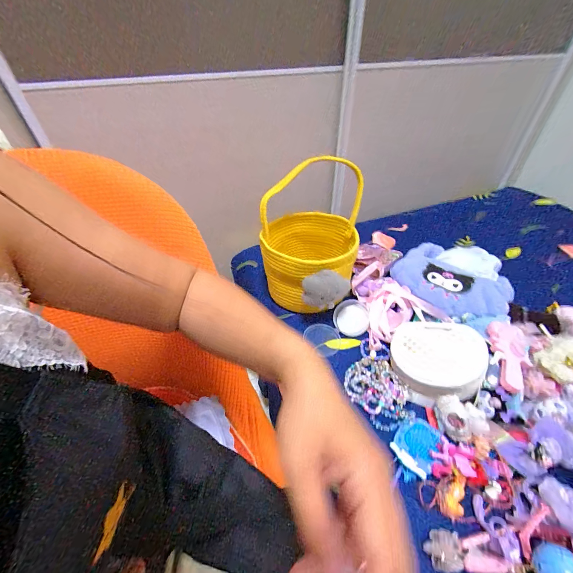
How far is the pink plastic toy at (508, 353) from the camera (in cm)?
48.2
